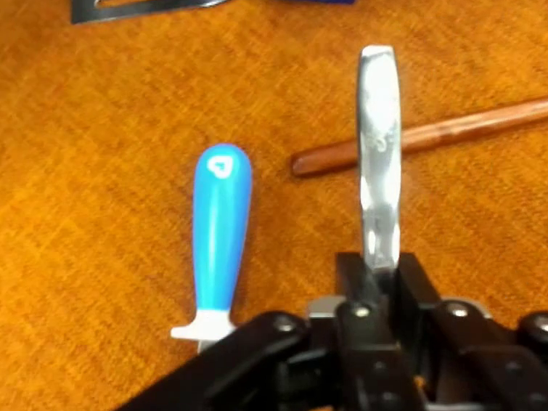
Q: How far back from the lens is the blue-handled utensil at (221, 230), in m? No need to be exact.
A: The range from the camera to the blue-handled utensil at (221, 230) is 0.21m.
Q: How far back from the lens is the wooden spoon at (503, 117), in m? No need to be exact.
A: The range from the camera to the wooden spoon at (503, 117) is 0.22m.
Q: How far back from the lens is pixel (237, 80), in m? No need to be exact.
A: The range from the camera to pixel (237, 80) is 0.25m.
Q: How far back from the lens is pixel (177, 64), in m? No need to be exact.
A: The range from the camera to pixel (177, 64) is 0.25m.
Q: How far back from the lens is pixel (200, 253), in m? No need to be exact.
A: The range from the camera to pixel (200, 253) is 0.21m.
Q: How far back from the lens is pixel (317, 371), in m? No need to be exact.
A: The range from the camera to pixel (317, 371) is 0.12m.
